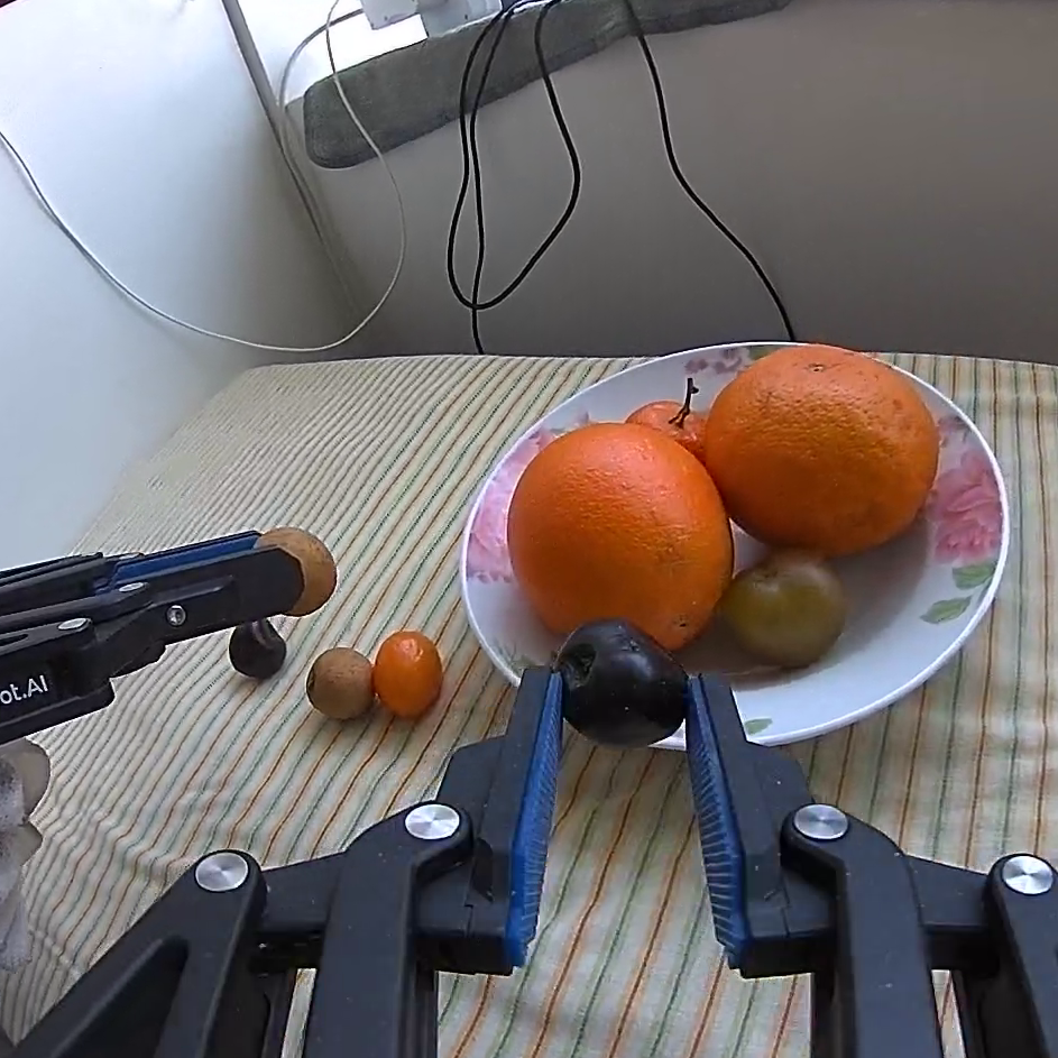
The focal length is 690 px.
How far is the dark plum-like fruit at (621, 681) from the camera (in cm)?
12.8
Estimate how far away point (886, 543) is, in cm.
20.8
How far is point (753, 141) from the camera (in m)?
0.382
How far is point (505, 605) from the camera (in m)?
0.214
